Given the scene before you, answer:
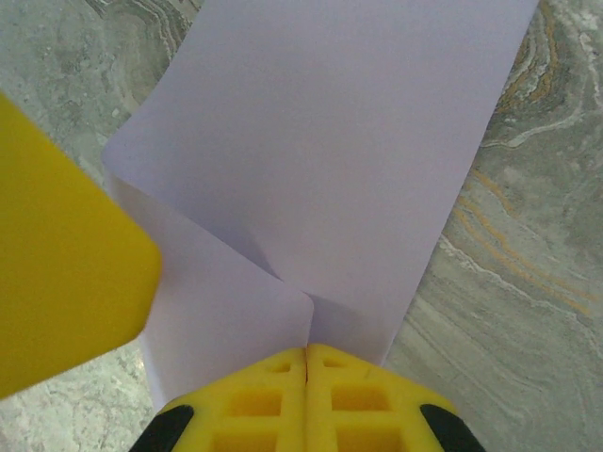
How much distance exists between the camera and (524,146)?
0.097m

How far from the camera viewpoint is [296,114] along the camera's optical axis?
0.356 ft

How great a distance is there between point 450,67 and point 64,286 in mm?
106

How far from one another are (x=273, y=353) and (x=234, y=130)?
6.6cm

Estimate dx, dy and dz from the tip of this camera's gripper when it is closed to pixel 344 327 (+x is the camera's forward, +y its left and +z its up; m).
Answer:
(0.003, -0.010, 0.009)

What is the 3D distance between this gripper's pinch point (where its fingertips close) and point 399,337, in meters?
0.025

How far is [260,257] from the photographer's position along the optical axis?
10.3 centimetres

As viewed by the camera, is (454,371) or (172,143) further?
(172,143)

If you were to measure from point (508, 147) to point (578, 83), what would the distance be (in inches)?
0.99

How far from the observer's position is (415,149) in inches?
3.97

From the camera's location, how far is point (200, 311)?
0.103 meters

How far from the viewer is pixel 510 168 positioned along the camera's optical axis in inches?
3.79

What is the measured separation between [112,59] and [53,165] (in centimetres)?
10.7

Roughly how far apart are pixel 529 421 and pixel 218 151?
108 millimetres

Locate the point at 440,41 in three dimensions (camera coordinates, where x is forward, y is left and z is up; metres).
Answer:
(0.104, -0.039, 0.053)

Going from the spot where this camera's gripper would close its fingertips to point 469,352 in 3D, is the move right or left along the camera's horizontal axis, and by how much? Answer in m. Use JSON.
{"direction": "right", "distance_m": 0.040}

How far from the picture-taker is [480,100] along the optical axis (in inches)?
3.95

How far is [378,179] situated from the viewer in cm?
10.1

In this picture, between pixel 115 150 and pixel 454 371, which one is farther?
pixel 115 150

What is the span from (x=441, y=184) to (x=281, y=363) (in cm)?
6.2

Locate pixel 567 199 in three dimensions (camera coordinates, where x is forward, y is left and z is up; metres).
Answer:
(0.092, -0.067, 0.007)

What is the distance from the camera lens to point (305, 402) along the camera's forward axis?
64 millimetres

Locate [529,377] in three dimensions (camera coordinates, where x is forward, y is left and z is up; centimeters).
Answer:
(8.7, -5.4, -3.6)

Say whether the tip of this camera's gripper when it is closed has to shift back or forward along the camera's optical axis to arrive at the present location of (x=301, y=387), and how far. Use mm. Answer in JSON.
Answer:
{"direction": "back", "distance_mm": 24}
